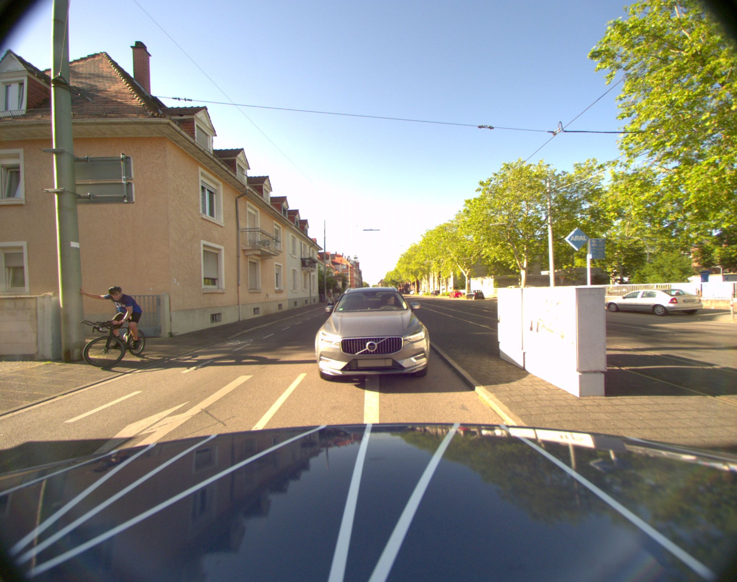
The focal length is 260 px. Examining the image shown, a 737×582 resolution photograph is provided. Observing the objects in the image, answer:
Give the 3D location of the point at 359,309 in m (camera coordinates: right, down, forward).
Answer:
(-0.27, 0.39, 6.56)

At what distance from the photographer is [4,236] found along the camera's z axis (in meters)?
9.23

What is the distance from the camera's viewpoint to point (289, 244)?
22.9 m

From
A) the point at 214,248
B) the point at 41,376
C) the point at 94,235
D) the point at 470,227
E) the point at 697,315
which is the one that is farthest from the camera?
the point at 470,227

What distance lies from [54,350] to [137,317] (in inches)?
63.0

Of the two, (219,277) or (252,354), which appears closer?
(252,354)

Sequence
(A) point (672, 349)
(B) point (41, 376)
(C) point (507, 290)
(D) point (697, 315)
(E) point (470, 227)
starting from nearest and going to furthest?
1. (B) point (41, 376)
2. (A) point (672, 349)
3. (D) point (697, 315)
4. (E) point (470, 227)
5. (C) point (507, 290)

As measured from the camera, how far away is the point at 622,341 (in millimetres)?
7014

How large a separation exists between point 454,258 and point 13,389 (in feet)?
169

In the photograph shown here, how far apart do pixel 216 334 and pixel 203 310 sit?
145 cm

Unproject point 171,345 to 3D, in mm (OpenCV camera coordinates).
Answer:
(-6535, 1716, 8544)

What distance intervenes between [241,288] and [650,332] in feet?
57.1

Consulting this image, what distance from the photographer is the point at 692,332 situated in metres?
8.35

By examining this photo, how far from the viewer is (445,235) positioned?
41.9 meters

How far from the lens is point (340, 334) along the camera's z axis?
412 cm

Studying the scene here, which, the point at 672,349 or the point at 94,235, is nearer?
the point at 672,349

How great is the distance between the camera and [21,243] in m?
9.21

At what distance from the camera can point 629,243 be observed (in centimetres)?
3989

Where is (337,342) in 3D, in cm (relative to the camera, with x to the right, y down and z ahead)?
(-49, 73, 395)

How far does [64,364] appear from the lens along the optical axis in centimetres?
577

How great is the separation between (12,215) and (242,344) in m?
9.48

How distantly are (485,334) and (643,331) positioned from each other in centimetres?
510

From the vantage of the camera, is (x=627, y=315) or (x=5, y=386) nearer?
(x=5, y=386)
